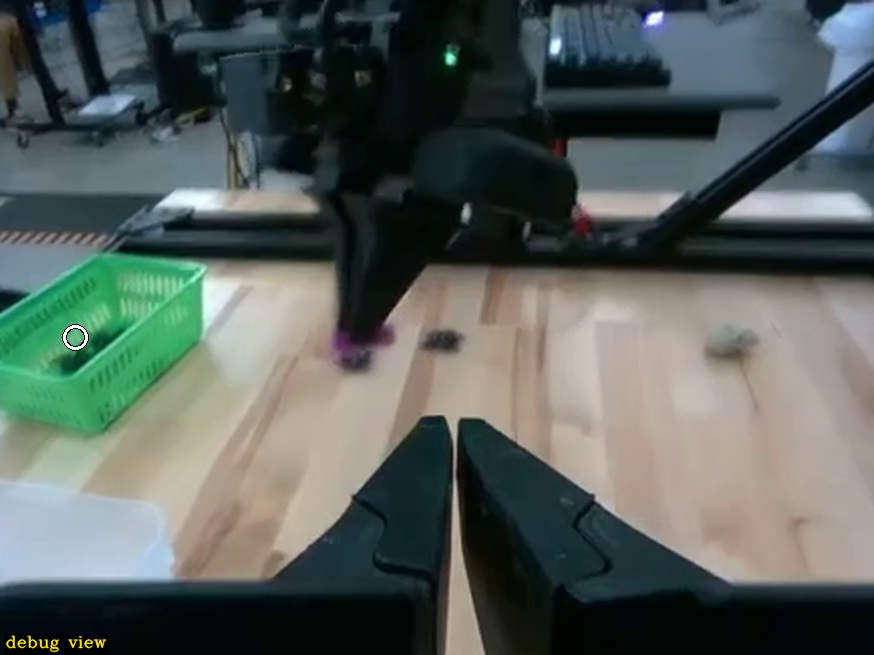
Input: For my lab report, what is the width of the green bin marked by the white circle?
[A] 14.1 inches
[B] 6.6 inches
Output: B
